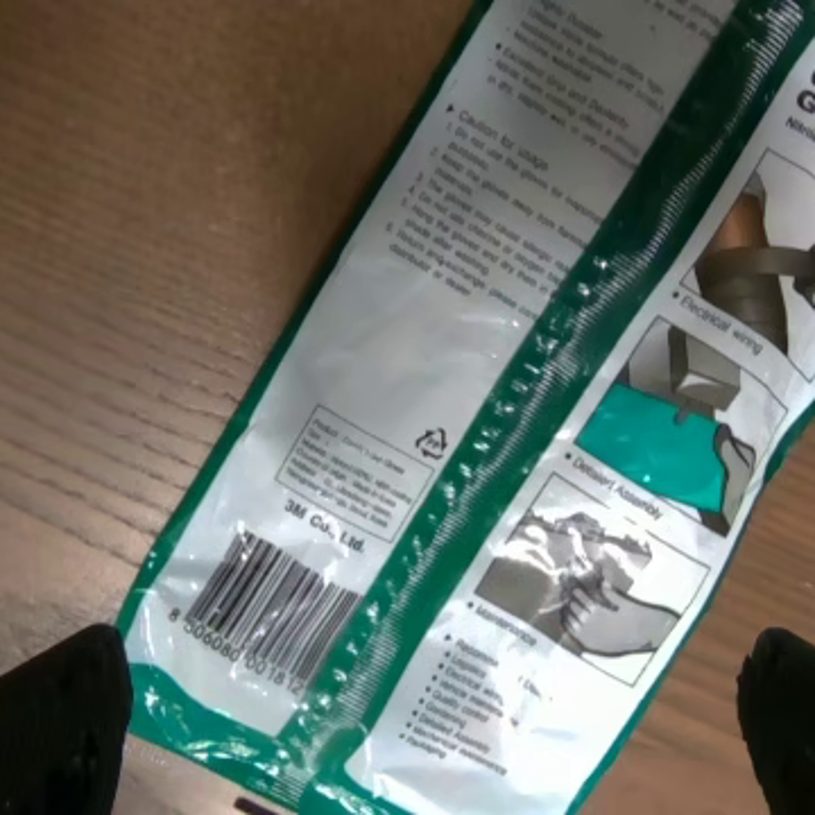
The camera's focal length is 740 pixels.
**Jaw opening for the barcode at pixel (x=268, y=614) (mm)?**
35 mm

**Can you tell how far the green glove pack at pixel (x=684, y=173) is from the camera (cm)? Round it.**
18 cm

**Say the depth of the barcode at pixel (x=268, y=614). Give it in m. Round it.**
0.19 m

